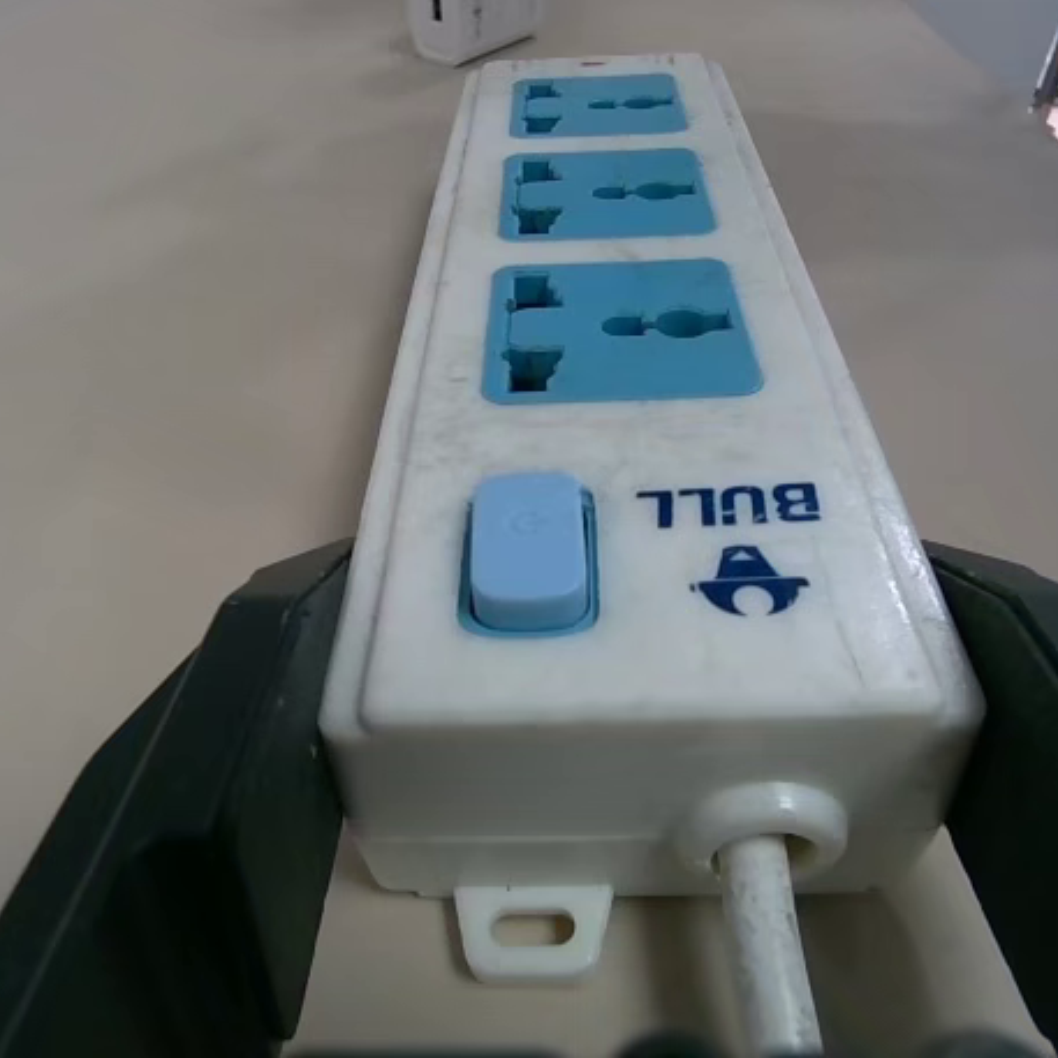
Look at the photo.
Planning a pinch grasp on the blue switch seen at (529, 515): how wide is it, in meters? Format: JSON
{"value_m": 0.011}
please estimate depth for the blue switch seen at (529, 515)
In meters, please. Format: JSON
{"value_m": 0.087}
